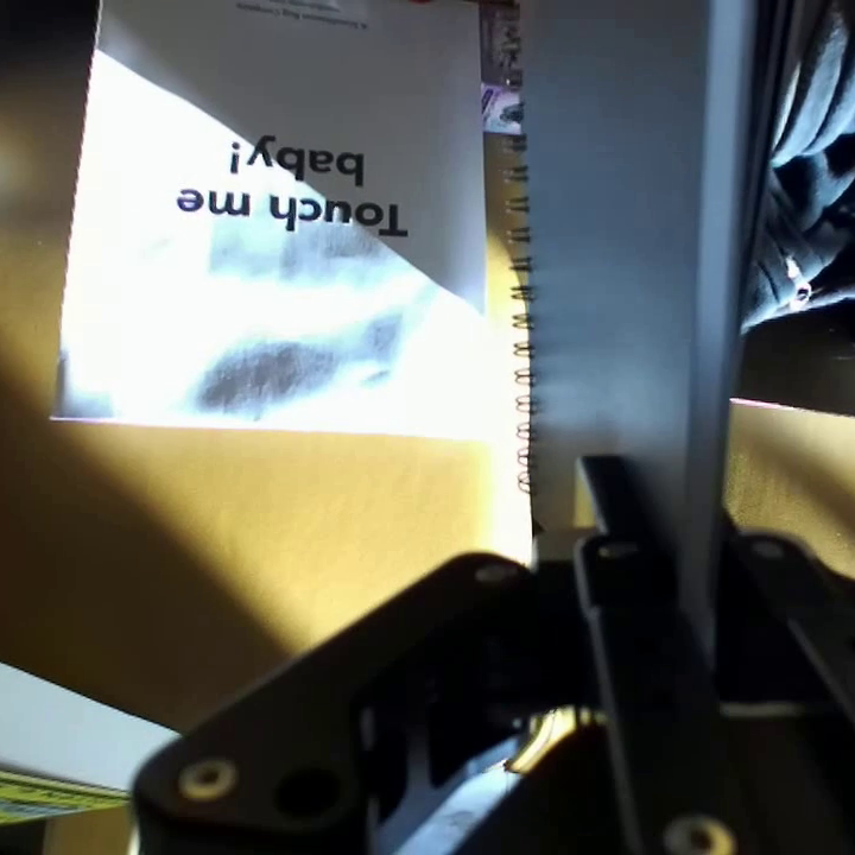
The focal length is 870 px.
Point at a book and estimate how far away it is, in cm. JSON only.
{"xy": [278, 265], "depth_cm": 48.4}
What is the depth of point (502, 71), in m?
0.556
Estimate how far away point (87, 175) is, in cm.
47.3
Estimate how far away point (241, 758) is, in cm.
8.6
